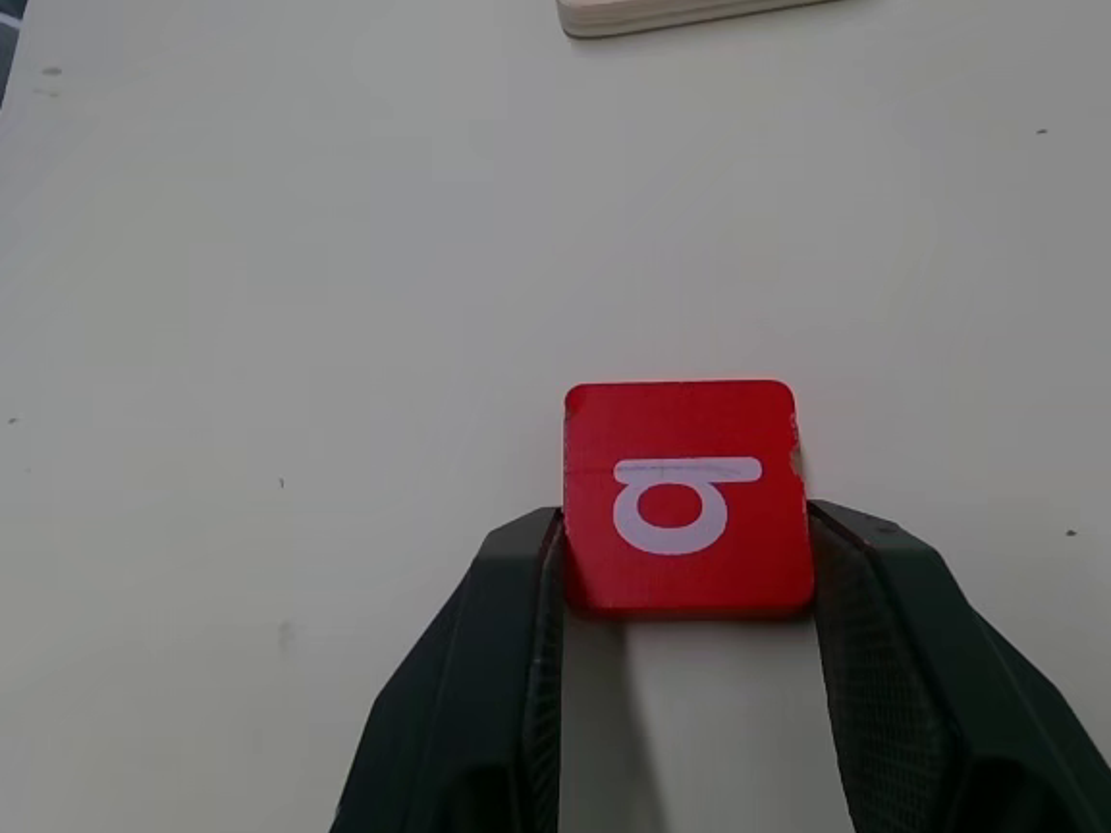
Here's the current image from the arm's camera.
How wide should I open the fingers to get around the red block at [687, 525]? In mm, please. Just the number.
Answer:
30
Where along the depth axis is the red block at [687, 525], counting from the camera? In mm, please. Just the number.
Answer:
96
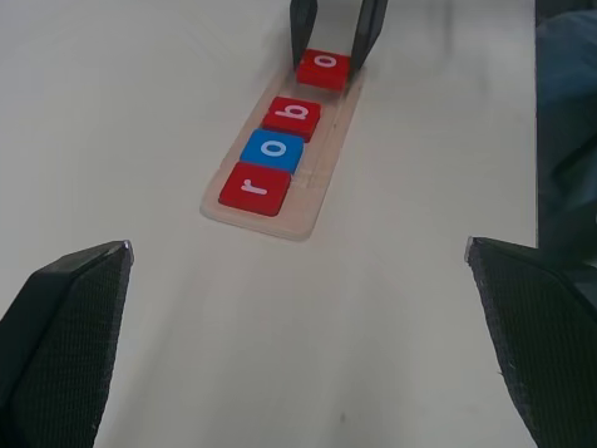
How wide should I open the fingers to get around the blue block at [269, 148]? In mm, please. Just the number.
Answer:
28
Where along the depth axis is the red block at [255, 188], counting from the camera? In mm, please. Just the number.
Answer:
235
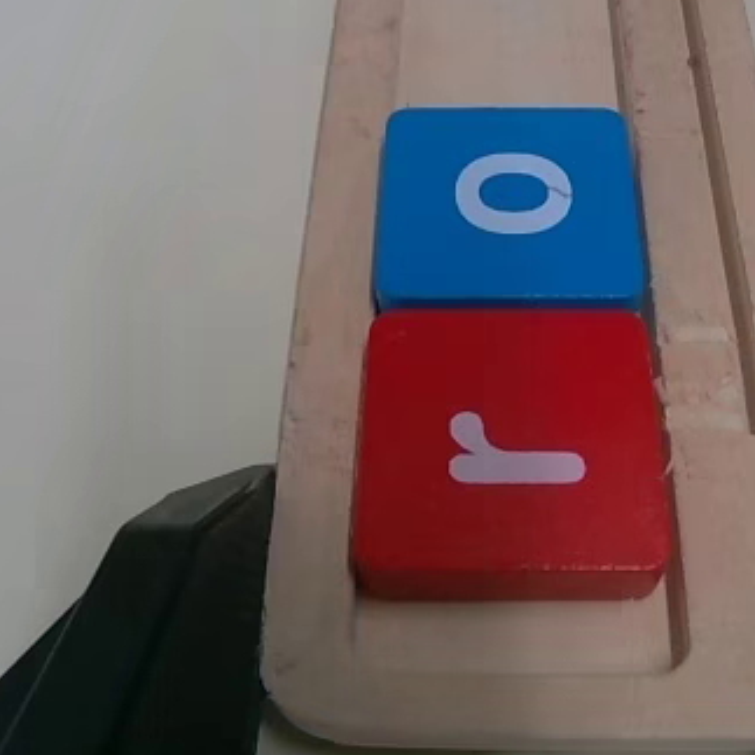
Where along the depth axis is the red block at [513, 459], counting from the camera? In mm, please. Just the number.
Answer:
92
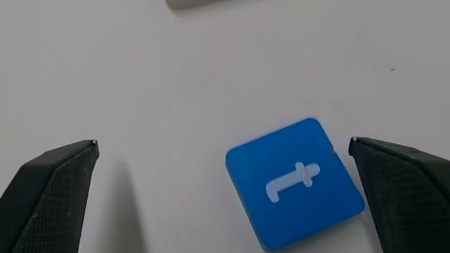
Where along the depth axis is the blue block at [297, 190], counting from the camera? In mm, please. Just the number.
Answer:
107
